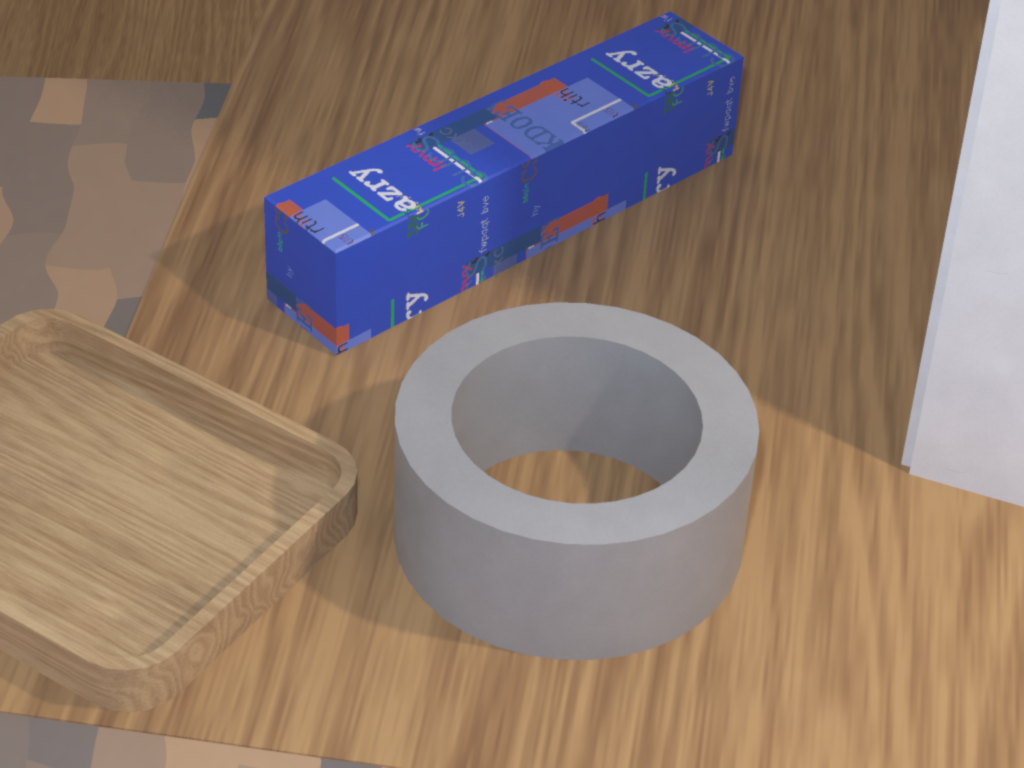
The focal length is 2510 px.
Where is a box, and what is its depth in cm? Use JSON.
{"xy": [498, 180], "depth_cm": 85.5}
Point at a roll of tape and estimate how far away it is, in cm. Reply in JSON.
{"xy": [563, 551], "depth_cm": 71.6}
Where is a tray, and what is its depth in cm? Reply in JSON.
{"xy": [146, 511], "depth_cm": 78.1}
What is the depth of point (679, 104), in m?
0.903
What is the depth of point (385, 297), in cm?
84.7
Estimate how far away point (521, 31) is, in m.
1.003
